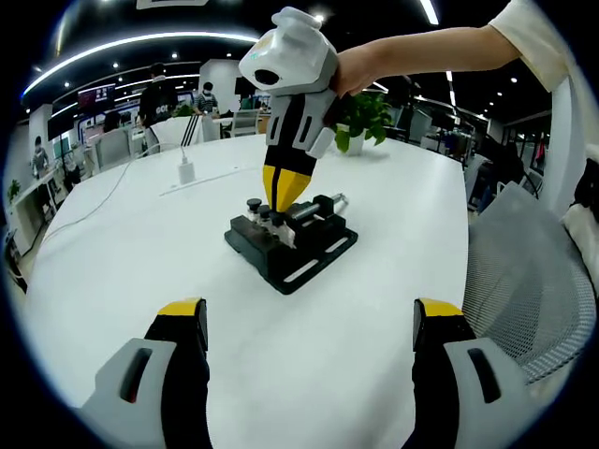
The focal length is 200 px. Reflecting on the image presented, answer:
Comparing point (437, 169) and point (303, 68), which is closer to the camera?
point (303, 68)

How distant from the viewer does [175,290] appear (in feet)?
0.582

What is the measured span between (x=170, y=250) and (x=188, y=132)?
3.297ft

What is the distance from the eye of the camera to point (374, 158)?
818mm

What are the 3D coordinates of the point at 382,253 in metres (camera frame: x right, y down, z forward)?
(0.108, 0.050, 0.268)

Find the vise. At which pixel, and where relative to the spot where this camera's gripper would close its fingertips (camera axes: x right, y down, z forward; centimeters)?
[291, 247], offset (-2.1, -2.5, 10.8)

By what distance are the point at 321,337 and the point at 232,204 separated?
289mm

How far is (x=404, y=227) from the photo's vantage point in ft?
1.092

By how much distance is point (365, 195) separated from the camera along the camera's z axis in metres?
0.441

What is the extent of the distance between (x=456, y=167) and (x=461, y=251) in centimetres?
117.5

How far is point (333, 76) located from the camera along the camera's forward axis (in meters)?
0.151

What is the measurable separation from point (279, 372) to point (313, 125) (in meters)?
0.216

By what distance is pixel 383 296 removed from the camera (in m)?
0.202

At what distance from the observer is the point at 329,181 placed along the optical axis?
0.497 m

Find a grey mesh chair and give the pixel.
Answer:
(524, 271)

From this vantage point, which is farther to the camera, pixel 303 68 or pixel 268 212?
pixel 268 212

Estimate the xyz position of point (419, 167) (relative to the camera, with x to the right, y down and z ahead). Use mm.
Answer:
(528, -236, 802)

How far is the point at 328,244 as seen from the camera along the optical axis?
27.1 centimetres

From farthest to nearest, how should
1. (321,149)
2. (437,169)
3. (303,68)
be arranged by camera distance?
(437,169) → (321,149) → (303,68)
